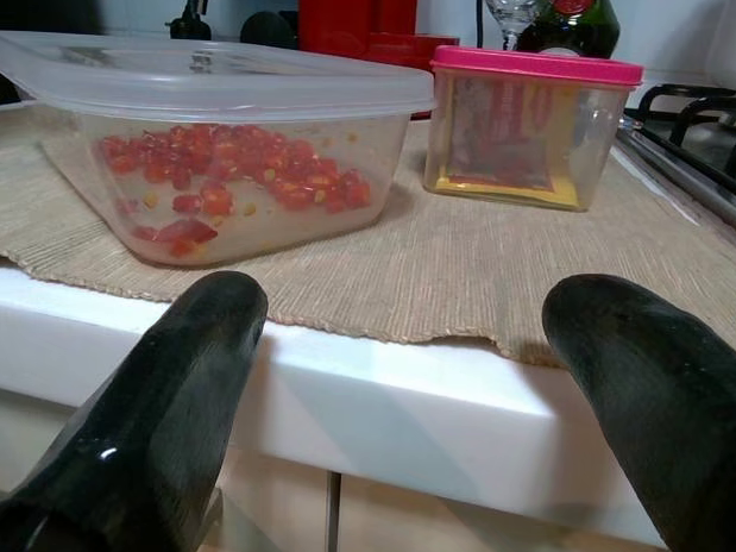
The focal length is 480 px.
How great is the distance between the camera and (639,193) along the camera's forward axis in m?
0.255

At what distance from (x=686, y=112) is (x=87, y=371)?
1.299 ft

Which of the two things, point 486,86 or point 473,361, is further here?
point 486,86

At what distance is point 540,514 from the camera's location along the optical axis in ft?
0.373

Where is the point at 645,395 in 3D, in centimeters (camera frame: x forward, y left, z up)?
(7.1, -4.2, -1.8)

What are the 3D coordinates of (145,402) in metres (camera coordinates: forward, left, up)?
(0.061, 0.028, -0.016)

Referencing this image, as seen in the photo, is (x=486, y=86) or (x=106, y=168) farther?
(x=486, y=86)

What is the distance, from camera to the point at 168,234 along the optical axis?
139 mm

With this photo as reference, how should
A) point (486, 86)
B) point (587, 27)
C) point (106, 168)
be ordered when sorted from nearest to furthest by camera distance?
point (106, 168)
point (486, 86)
point (587, 27)

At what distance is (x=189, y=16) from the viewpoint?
50.2cm

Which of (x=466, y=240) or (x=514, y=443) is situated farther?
(x=466, y=240)

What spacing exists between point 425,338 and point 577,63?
14.5 cm

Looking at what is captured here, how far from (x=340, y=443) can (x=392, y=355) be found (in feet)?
0.082

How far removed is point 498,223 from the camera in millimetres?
201

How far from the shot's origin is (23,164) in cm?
22.0

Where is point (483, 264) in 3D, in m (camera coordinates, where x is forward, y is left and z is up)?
(0.166, -0.040, 0.004)

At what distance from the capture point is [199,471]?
71 mm

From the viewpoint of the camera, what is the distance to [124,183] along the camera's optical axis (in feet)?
0.436

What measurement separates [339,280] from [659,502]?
101mm

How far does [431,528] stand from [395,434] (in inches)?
1.76

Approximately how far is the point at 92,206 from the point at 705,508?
0.646 feet

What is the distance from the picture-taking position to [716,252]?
19.0cm

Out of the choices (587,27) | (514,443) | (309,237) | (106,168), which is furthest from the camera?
(587,27)
